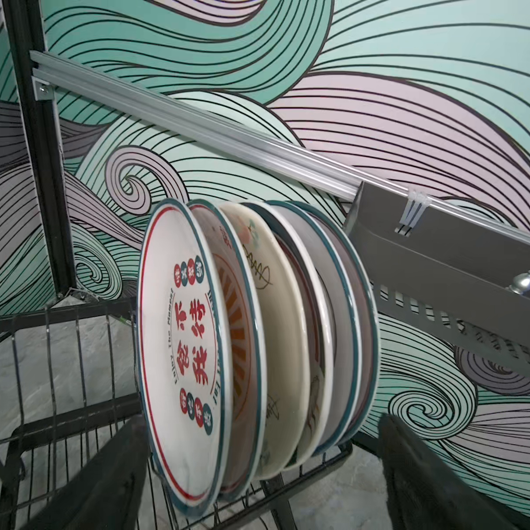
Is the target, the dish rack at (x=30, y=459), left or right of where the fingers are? left
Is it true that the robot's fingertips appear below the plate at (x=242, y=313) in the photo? yes
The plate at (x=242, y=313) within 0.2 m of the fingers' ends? yes
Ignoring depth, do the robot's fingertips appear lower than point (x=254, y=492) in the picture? no
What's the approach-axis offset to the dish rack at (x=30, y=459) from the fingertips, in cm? 16.9 cm
